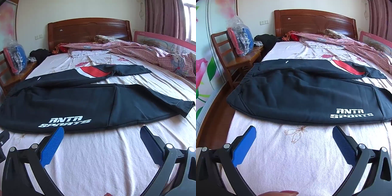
Question: I want to know how far point (62,50) is from the camera. (in metres) Just the number.
Answer: 1.192

Question: Does the camera see the wooden headboard at (87,30) from a shorter distance than the crumpled pink quilt at (170,60)?
Answer: No.

Question: how far is it the crumpled pink quilt at (170,60) to point (62,50)
(in metres) Just the number.
Answer: 1.342

Question: Let me know the depth of point (145,51). (in metres) Just the number.
Answer: 0.716

Question: What's the depth to point (112,163)? (in metres) Just the number.
Answer: 0.151

Question: Point (120,109) or point (51,42), farther from camera?
Answer: point (51,42)

Question: Give me the depth of point (42,80). (in metres) Just the number.
Answer: 0.447

Question: Judging from the image, how far is point (51,42) from the wooden headboard at (87,30)? (in metres) Just the number.
Answer: 0.748

